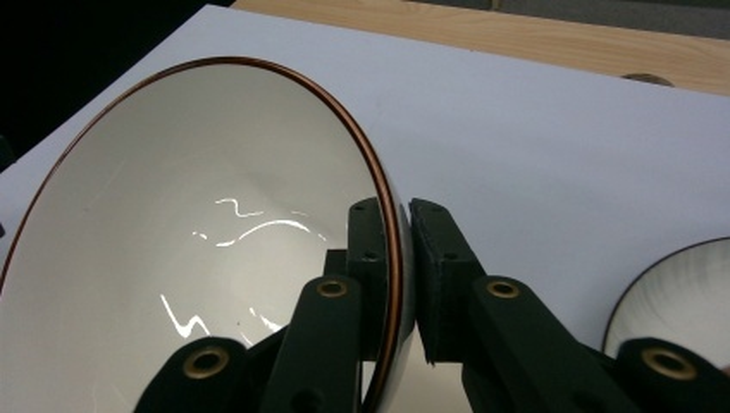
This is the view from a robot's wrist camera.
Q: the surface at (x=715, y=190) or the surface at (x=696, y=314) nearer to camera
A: surface at (x=696, y=314)
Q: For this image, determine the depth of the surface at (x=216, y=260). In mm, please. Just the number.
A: 137
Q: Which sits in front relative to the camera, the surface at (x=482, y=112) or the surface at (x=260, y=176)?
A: surface at (x=260, y=176)
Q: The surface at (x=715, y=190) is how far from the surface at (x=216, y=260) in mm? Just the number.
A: 295
